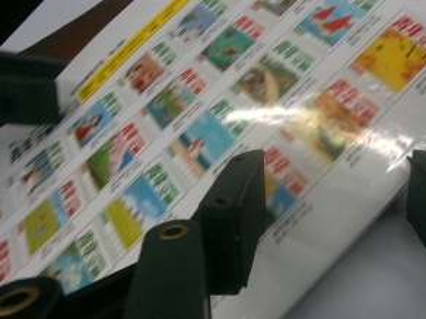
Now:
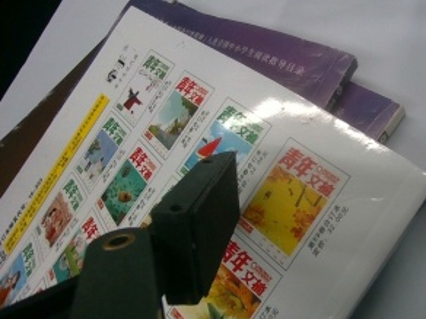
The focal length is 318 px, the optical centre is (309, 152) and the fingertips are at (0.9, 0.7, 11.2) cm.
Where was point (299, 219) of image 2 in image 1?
[409, 67]
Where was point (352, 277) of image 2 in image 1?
out of view
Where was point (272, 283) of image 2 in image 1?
[379, 112]
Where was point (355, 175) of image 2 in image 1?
out of view
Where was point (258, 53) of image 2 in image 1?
out of view
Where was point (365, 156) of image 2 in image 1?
out of view
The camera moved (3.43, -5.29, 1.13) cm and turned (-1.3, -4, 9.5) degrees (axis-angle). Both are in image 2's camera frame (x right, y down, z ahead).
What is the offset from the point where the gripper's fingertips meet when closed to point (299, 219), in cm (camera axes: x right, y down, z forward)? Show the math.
Same point in image 1: (409, 67)
Lens distortion: small
With the camera's turn undone = (409, 67) rotated by (1.3, 4, -9.5) degrees = (418, 39)
Shift in y = 39 − 219 = -180 px
Pixels from centre = 39 − 152 = -113 px
Depth = (focal length × move down − pixels from centre × move ahead) ÷ shift = (318 × (-5.29) − (-113) × 1.13) ÷ (-180) = (-1682.22 − (-127.69)) ÷ (-180) = -1554.53 ÷ (-180) = 8.6 cm
Right of the camera = (x − centre x) × depth ÷ focal length = (299 − 309) × 8.6 ÷ 318 = -0.3 cm
Down from the camera = (y − centre y) × depth ÷ focal length = (219 − 152) × 8.6 ÷ 318 = 1.8 cm
Offset = (right, down, depth) − fingertips = (-0.3, 1.8, 8.6) − (0.9, 0.7, 11.2) = (-1.2, 1.1, -2.6) cm
Would the fingertips close on that exact spot? maybe
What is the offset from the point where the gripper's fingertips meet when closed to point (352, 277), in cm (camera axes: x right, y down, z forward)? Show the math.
Same point in image 1: out of view, so can't triangulate
Depth by eye ≈ 8.3 cm
Right of the camera = (x − centre x) × depth ÷ focal length = (352 − 309) × 8.3 ÷ 318 = 1.1 cm
Down from the camera = (y − centre y) × depth ÷ focal length = (277 − 152) × 8.3 ÷ 318 = 3.3 cm
Offset = (right, down, depth) − fingertips = (1.1, 3.3, 8.3) − (0.9, 0.7, 11.2) = (0.2, 2.6, -2.9) cm
Would the fingertips close on that exact spot? maybe
